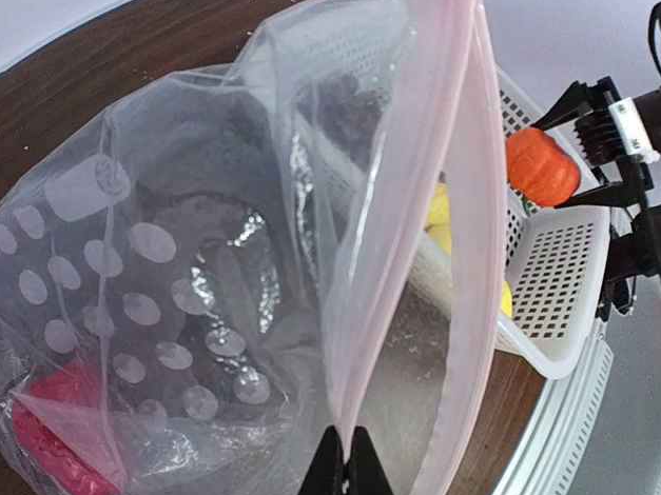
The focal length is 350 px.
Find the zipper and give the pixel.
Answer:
[402,236]

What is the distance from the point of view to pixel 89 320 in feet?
0.768

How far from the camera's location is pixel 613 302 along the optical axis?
43.0 cm

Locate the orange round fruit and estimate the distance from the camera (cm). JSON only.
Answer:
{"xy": [541, 166], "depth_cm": 25.4}

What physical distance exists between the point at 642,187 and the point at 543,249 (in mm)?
158

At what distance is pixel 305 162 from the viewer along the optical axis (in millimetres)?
297

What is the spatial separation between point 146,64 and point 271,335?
308 millimetres

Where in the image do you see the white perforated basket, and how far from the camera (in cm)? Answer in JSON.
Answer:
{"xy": [549, 279], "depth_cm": 31.2}

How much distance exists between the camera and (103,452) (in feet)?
0.644

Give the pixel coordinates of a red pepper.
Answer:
(54,442)

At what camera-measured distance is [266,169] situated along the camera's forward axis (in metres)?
0.308

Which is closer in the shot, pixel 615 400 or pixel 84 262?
pixel 84 262

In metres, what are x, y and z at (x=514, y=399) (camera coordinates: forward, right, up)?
(0.318, 0.196, -0.161)

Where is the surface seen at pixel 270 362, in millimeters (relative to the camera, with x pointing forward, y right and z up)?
(260, -47, -88)

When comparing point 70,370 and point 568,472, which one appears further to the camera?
point 568,472

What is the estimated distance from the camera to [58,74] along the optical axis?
10.82 inches

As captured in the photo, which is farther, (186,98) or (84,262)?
(186,98)

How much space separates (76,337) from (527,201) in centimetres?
49.7

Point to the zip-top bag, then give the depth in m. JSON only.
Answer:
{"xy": [175, 279], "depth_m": 0.264}

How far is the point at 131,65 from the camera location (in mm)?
306

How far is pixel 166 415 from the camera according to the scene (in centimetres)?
22.6

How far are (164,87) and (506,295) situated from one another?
38.7 centimetres
